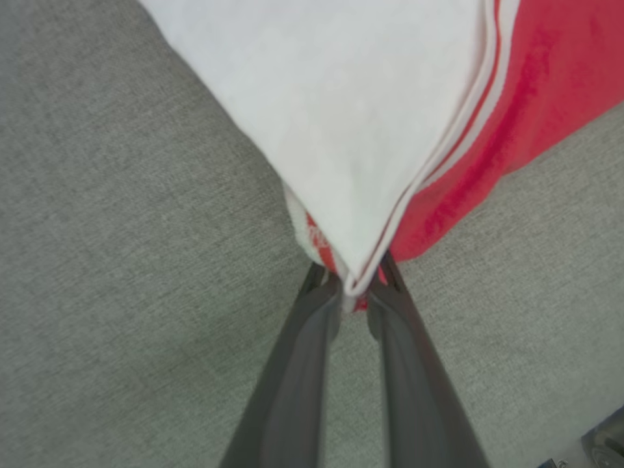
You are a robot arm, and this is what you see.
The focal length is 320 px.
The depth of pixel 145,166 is 115 millimeters.
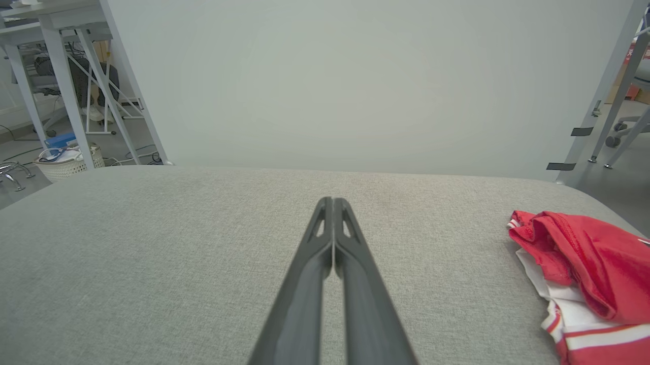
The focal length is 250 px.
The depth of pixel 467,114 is 597 millimeters.
